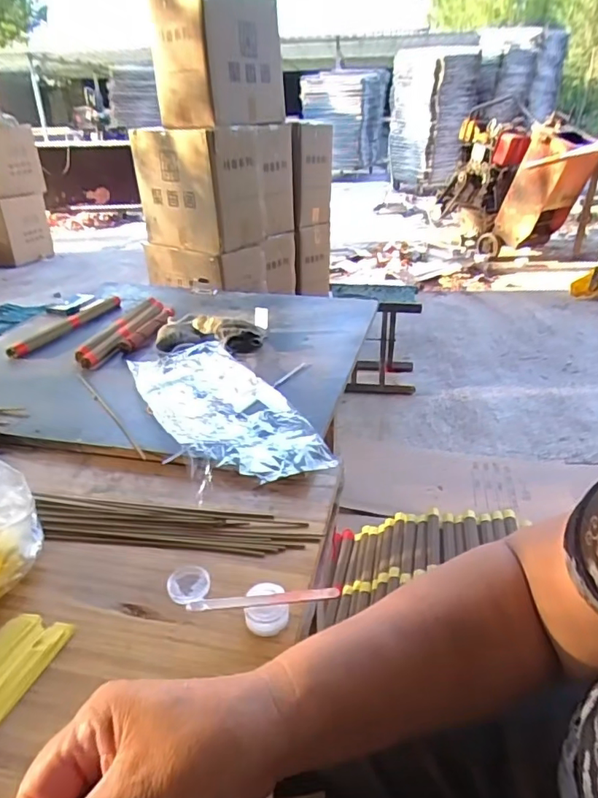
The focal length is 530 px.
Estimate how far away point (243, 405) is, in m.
0.734
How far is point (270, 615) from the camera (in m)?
0.434
